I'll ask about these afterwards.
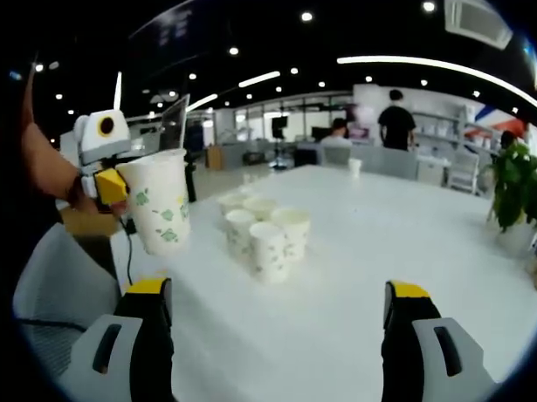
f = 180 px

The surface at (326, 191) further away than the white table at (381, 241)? yes
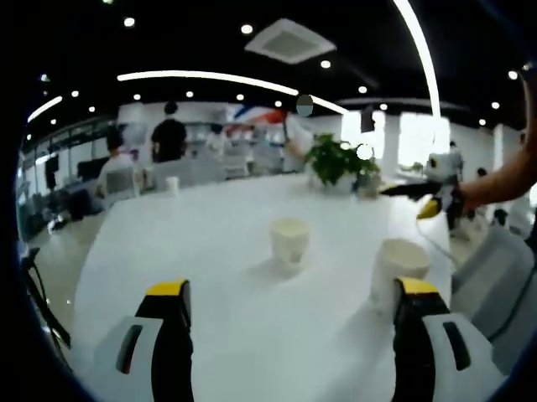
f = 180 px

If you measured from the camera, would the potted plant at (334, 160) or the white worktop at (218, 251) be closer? The potted plant at (334, 160) and the white worktop at (218, 251) differ in depth, and the closer of them is the white worktop.
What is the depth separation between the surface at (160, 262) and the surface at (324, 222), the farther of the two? How much farther the surface at (324, 222) is than the surface at (160, 262) from the camera: 9.7 inches.
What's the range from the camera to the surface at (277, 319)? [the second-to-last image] The estimated depth of the surface at (277, 319) from the camera is 8.1 inches.
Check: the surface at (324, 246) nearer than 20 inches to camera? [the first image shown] yes
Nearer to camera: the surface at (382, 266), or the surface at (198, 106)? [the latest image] Of the surface at (382, 266) and the surface at (198, 106), nearest the camera position is the surface at (382, 266).
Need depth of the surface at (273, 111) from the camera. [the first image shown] The range from the camera to the surface at (273, 111) is 211.2 inches.
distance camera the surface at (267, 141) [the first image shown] The camera is separated from the surface at (267, 141) by 213.3 inches.
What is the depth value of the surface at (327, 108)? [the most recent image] The z-distance from the camera to the surface at (327, 108) is 225.3 inches.
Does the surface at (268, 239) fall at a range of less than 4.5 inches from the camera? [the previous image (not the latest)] no
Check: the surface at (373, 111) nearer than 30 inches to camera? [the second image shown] no
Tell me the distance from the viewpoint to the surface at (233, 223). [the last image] Looking through the camera, the surface at (233, 223) is about 20.1 inches away.
